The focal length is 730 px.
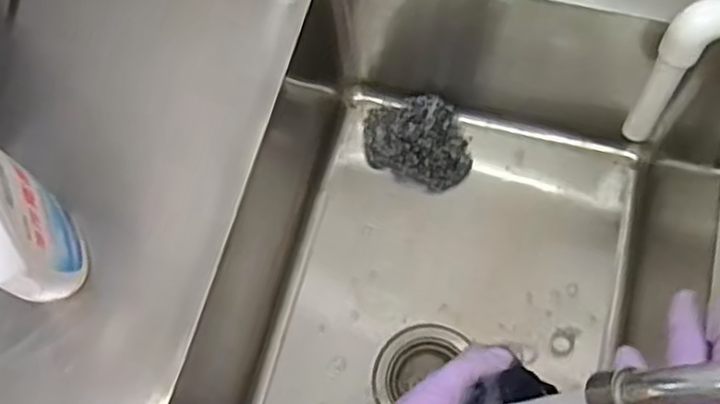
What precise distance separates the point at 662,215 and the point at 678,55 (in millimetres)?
234

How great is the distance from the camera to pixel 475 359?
18.17 inches

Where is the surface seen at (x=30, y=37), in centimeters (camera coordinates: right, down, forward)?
(-33.7, -16.8, 75.1)

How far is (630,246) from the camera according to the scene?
2.544 ft

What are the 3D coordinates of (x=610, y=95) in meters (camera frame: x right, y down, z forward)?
(0.304, -0.129, 0.885)

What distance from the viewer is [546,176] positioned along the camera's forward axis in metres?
0.82

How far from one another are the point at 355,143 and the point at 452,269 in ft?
0.59

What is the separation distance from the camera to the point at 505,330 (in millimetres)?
760

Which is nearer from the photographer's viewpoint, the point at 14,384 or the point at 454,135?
the point at 14,384

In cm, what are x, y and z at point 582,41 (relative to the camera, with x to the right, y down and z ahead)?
(26.5, -19.1, 86.9)

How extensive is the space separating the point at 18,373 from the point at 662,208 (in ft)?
2.04

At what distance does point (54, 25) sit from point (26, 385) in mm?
392

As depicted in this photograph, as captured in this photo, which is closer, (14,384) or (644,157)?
(14,384)

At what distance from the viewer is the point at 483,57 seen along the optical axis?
0.88 m

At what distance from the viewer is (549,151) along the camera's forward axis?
32.70 inches

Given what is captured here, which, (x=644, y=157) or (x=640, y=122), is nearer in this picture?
(x=640, y=122)

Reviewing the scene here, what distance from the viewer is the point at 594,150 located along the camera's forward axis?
82.8 cm

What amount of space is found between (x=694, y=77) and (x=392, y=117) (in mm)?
314

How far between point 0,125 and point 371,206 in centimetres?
40.1

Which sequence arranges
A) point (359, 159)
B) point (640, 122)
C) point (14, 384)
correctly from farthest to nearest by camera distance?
point (359, 159)
point (640, 122)
point (14, 384)

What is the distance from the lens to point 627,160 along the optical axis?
0.82 metres

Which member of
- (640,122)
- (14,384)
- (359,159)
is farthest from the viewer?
(359,159)

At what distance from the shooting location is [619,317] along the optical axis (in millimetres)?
748
